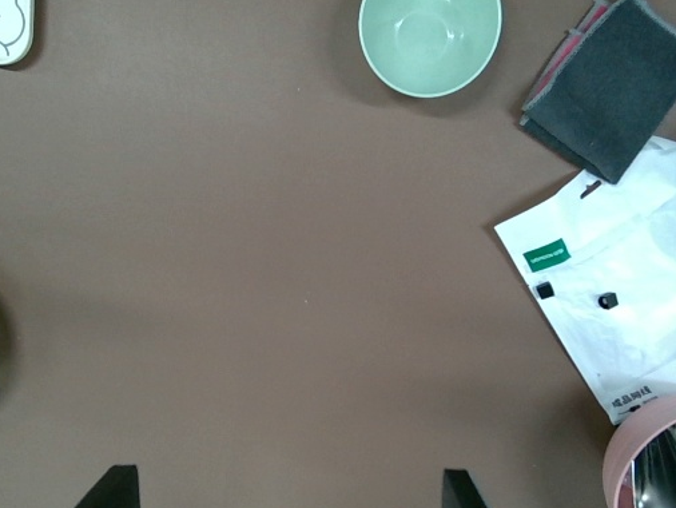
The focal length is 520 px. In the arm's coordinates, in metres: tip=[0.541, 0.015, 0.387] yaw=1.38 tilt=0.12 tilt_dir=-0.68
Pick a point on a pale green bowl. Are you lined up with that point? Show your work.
Pale green bowl: at (428, 23)
Where the gripper would land: (335, 270)
Gap right in the picture ≈ 0.087 m
Gap up in the picture ≈ 0.234 m
Picture right, in the arm's axes = (cos(yaw), sin(yaw)) = (cos(1.38), sin(1.38)) = (0.190, 0.982)
Picture up, in the arm's axes = (-sin(yaw), cos(yaw)) = (-0.982, 0.190)
Move = gap right × picture right + gap up × picture up = 0.087 × (0.190, 0.982) + 0.234 × (-0.982, 0.190) = (-0.213, 0.130) m
Target = tip + move = (0.541, 0.015) + (-0.213, 0.130) = (0.328, 0.145) m
Length of the move = √((-0.213)² + 0.130²) = 0.250 m
Lined up (within 0.02 m)? 0.250 ≥ 0.02, so no
